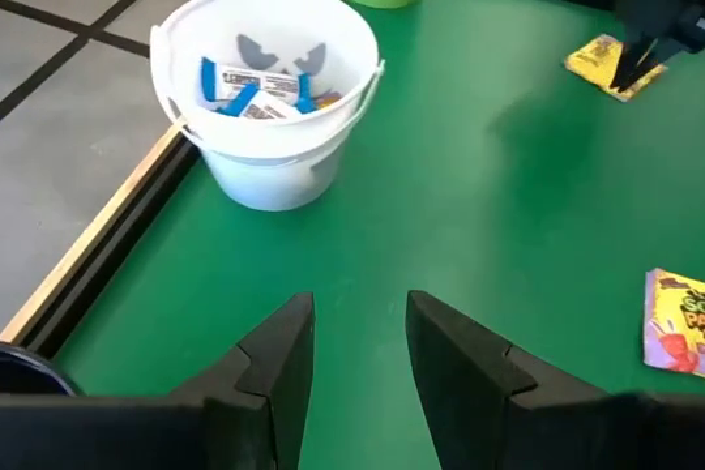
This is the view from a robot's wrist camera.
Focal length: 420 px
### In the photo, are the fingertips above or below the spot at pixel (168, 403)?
above

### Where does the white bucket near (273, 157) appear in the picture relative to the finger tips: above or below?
above

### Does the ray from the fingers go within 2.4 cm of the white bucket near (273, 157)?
no

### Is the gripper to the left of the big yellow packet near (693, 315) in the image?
yes

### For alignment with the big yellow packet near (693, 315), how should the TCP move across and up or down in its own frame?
right 0.255 m, down 0.100 m

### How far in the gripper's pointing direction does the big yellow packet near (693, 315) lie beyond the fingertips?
0.170 m

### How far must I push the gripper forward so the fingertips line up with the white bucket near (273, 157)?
0.172 m

